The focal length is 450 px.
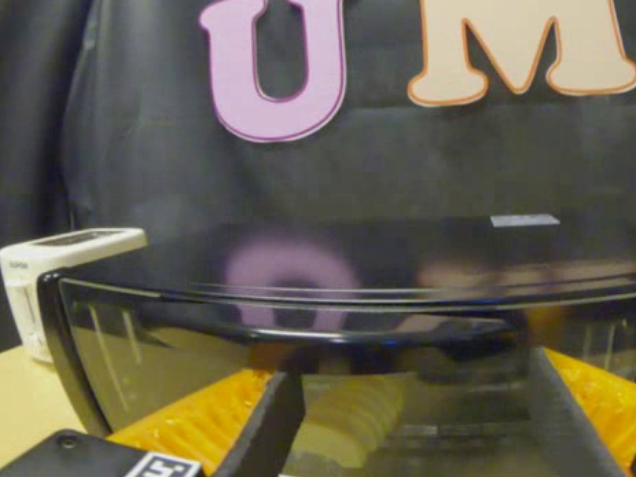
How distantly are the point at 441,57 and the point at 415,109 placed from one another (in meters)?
0.094

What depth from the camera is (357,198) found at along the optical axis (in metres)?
0.665

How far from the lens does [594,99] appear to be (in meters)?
0.505

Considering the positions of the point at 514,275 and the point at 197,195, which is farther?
the point at 197,195

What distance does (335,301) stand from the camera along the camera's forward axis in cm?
16.5

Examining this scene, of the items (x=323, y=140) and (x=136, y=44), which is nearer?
(x=323, y=140)

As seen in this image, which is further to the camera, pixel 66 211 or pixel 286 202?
pixel 66 211

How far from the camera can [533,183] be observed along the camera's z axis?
0.567m

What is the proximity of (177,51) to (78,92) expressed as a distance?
0.288m

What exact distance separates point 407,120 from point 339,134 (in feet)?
0.342

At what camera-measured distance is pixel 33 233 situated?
2.711 ft

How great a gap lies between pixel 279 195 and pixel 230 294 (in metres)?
0.550

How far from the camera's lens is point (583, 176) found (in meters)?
0.540

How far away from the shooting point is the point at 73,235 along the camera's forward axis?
0.649 metres

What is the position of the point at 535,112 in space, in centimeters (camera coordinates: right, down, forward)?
(29.3, -19.5, 53.8)

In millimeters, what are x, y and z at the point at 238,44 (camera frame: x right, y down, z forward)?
(-149, -363, 688)

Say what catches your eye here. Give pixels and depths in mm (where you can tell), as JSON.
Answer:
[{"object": "toaster oven", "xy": [407, 353], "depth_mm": 130}, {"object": "white appliance", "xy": [22, 276]}, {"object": "pale food", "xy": [352, 419]}]

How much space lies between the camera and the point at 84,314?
0.664 ft
